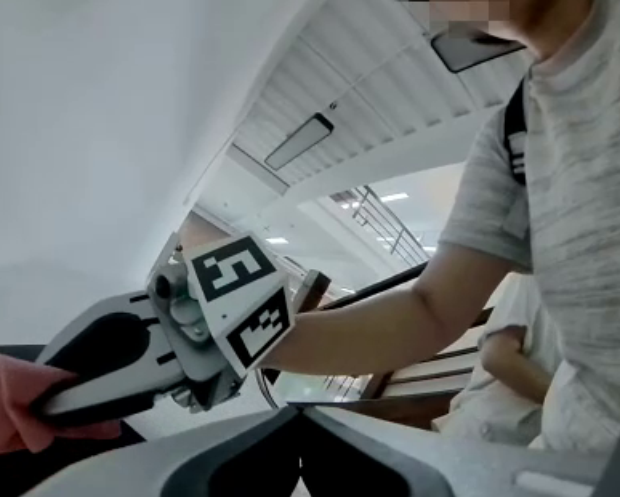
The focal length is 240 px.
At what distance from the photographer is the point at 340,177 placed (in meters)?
2.987

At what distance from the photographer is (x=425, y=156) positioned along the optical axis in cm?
192.9

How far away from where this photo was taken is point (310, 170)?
3439 mm

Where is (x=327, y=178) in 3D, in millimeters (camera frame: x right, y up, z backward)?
(236, 934, -3239)

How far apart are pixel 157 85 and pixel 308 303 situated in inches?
69.34

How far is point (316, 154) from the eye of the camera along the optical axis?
2999mm

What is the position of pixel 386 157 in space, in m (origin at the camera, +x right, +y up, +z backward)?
(0.737, 0.886, -2.287)

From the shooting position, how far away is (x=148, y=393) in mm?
112

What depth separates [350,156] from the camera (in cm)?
271.7

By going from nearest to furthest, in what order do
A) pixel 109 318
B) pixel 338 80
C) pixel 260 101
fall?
pixel 109 318, pixel 338 80, pixel 260 101

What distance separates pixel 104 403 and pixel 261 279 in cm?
12.6

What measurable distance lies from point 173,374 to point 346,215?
485.6 cm

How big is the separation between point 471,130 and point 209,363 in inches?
81.76

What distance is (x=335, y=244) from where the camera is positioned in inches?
202.63

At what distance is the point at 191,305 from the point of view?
0.517 ft

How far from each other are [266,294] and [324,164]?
10.426 ft

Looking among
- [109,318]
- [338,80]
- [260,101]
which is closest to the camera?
[109,318]

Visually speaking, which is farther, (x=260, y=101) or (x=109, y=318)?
(x=260, y=101)

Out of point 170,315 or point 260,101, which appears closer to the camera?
point 170,315

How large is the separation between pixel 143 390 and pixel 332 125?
214.1cm

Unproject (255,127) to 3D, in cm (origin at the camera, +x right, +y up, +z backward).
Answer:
(-68.4, 159.1, -302.7)

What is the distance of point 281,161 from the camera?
2.783m
